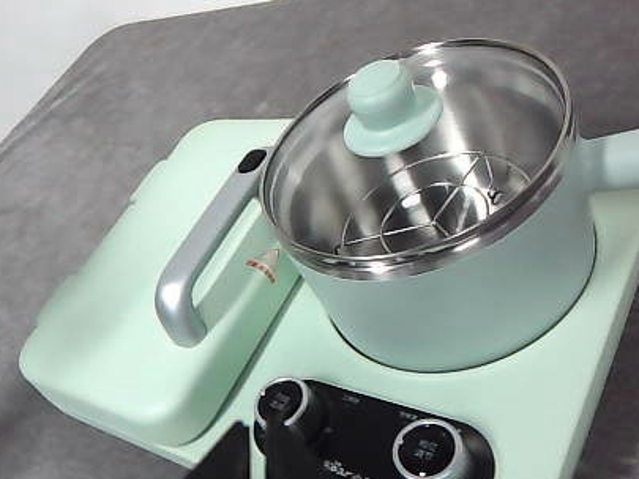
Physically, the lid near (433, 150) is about 15.3 centimeters in length.
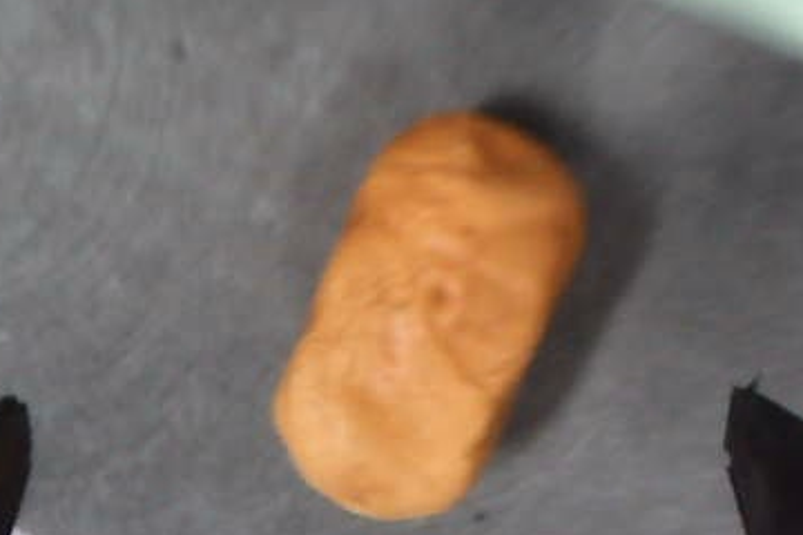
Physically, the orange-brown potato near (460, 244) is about 9.0 centimeters in length.
